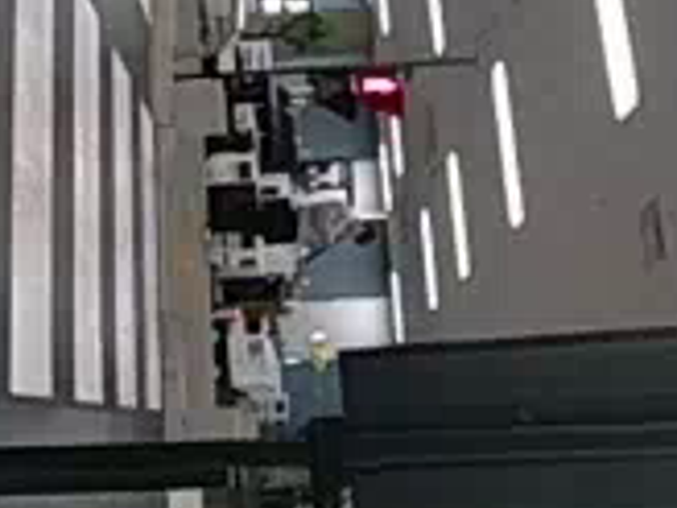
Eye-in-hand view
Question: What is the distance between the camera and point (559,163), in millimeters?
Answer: 5245 millimeters

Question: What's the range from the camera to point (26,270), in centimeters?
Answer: 351.4 centimeters

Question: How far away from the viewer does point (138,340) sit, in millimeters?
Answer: 5727 millimeters

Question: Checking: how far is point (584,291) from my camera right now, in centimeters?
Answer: 495.3 centimeters

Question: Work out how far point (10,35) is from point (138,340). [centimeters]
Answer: 273.2 centimeters

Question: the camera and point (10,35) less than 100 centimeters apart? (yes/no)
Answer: no

